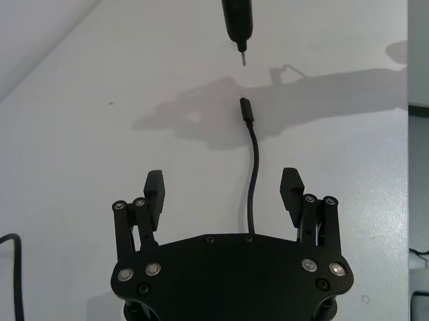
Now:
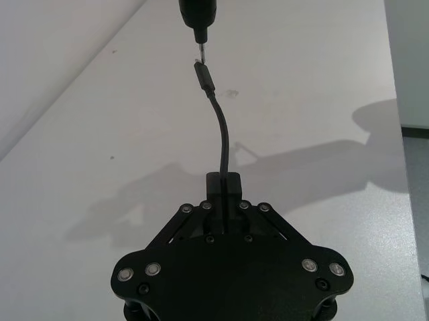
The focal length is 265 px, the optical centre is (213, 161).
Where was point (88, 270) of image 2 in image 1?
[85, 207]
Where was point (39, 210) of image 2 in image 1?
[39, 152]
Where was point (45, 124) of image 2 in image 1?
[45, 70]
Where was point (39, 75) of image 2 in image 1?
[39, 19]
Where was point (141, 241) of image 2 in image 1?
[138, 182]
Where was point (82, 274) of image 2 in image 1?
[79, 210]
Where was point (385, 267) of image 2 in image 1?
[375, 212]
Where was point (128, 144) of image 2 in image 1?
[128, 92]
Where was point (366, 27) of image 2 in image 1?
out of view
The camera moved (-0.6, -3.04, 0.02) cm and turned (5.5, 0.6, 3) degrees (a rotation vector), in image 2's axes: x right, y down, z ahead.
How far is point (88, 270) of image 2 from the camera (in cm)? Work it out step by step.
Same point in image 1: (85, 207)
Lens distortion: small
Without the rotation = (85, 207) rotated by (-5.5, -0.6, -3) degrees = (82, 241)
Shift in y = 241 − 270 = -29 px
Pixels from centre = 241 − 161 = 80 px
Depth = (focal length × move down − pixels from centre × move ahead) / shift = (265 × (-3.04) − 80 × 0.02) / (-29) = (-805.6 − 1.6) / (-29) = -807.2 / (-29) = 27.8 cm
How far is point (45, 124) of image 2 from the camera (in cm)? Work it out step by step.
Same point in image 1: (45, 70)
Lens distortion: small
Without the rotation = (45, 70) rotated by (-5.5, -0.6, -3) degrees = (42, 106)
Shift in y = 106 − 124 = -18 px
Pixels from centre = 106 − 161 = -55 px
Depth = (focal length × move down − pixels from centre × move ahead) / shift = (265 × (-3.04) − (-55) × 0.02) / (-18) = (-805.6 − (-1.1)) / (-18) = -804.5 / (-18) = 44.7 cm
